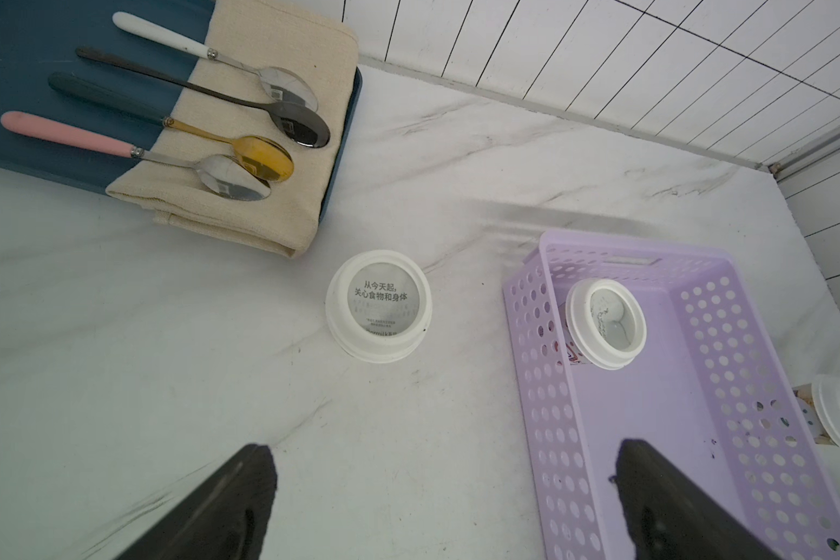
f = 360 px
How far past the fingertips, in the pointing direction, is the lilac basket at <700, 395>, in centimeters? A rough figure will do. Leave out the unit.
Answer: 23
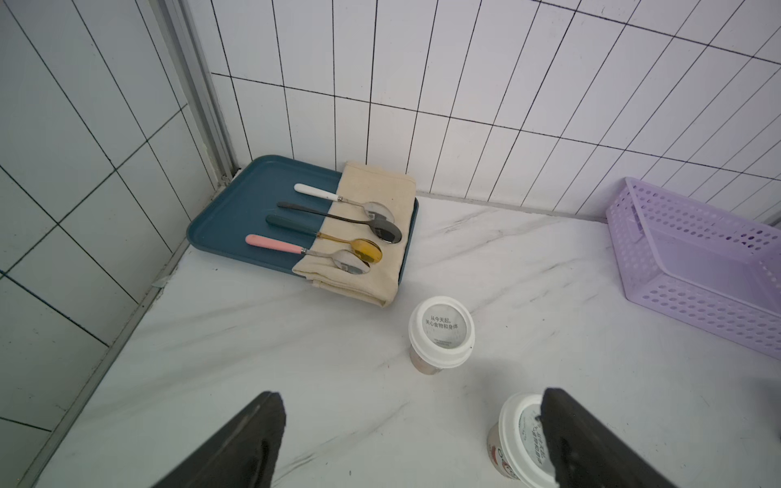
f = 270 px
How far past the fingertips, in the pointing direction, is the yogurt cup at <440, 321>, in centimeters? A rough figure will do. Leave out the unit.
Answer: 17
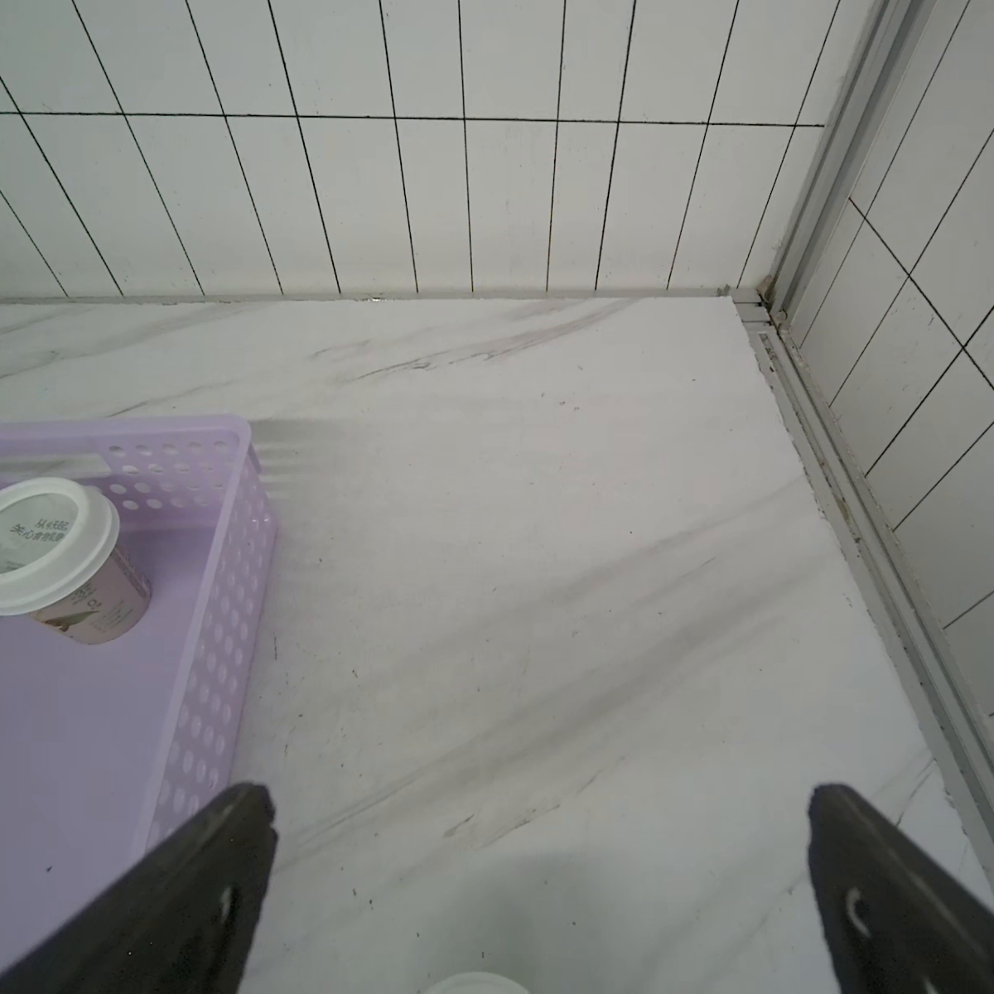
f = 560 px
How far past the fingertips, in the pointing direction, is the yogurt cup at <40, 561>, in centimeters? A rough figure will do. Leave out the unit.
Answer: 16
